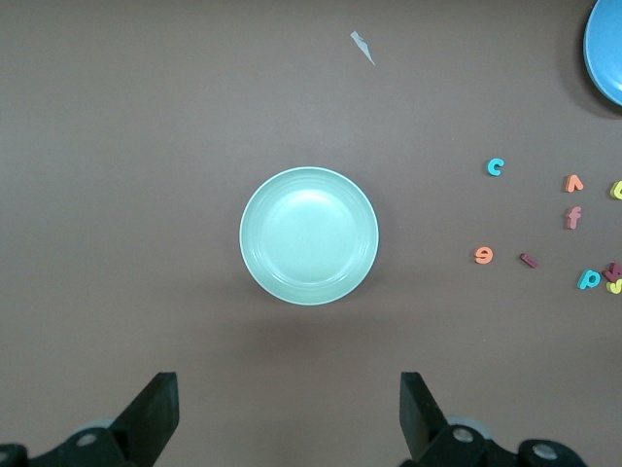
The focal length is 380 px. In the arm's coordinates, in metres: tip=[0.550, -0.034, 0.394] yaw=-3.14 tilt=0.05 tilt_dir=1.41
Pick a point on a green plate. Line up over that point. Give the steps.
Green plate: at (309, 224)
Spot straight below the gripper: (309, 243)
Error right in the picture ~ 0.001 m
Error up in the picture ~ 0.028 m
Picture right, in the arm's axes = (cos(yaw), sin(yaw)) = (cos(-3.14), sin(-3.14)) = (-1.000, -0.002)
Picture up, in the arm's axes = (-sin(yaw), cos(yaw)) = (0.002, -1.000)
Move = error right * picture right + error up * picture up = 0.001 * (-1.000, -0.002) + 0.028 * (0.002, -1.000) = (-0.001, -0.028) m
Target = tip + move = (0.550, -0.034) + (-0.001, -0.028) = (0.549, -0.062) m
Distance to move = sqrt((-0.001)**2 + (-0.028)**2) = 0.028 m
Lined up before moving (within 0.02 m)? 0.028 >= 0.02, so no
